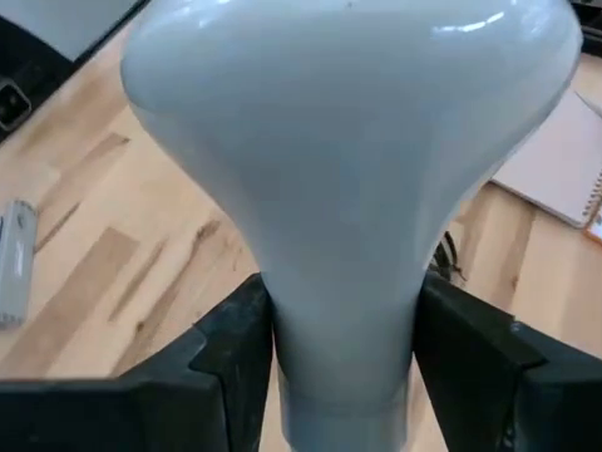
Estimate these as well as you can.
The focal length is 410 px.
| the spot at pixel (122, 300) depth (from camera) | 38.8 centimeters |
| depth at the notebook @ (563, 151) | 46.8 centimeters |
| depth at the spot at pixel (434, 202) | 7.0 centimeters |
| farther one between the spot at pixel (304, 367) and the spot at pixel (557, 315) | The spot at pixel (557, 315) |
